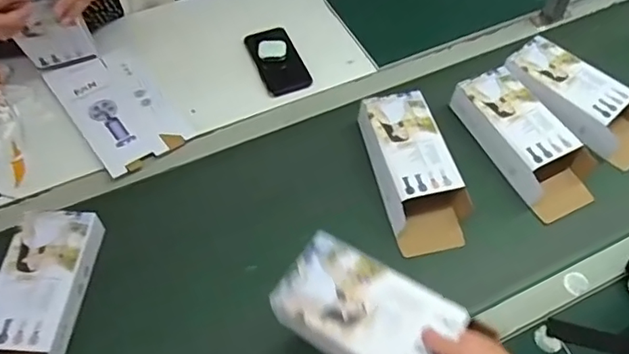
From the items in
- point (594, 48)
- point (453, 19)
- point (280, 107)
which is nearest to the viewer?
point (280, 107)

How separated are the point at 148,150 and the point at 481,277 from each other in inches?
20.94

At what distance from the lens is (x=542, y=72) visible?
0.854 metres

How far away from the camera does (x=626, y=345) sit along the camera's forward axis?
0.679 meters

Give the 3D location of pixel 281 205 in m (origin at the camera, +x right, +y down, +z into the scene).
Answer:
(-0.050, 0.043, 0.808)

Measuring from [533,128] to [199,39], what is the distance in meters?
0.589

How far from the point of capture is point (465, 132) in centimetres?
85.6

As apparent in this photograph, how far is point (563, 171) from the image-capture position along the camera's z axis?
31.53 inches

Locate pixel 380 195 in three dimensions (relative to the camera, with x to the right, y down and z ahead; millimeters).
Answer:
(99, 28, 804)

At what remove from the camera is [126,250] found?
75.2 centimetres

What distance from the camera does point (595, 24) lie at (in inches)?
39.17

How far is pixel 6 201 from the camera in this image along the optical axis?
80.2 cm

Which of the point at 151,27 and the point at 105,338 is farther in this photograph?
the point at 151,27

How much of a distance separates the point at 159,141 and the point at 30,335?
32.7 cm

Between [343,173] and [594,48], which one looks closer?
[343,173]

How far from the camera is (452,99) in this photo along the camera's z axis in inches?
34.12

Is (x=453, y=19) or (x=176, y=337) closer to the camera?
(x=176, y=337)

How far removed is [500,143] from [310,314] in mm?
415

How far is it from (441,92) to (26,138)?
67.1 cm

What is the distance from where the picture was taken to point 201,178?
0.788 metres

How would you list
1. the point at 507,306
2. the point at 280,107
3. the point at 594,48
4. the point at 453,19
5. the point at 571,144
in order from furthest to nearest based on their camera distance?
the point at 453,19 > the point at 594,48 > the point at 280,107 > the point at 571,144 > the point at 507,306

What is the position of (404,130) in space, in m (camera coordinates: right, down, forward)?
(0.134, -0.070, 0.801)

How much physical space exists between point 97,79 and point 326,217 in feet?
1.515
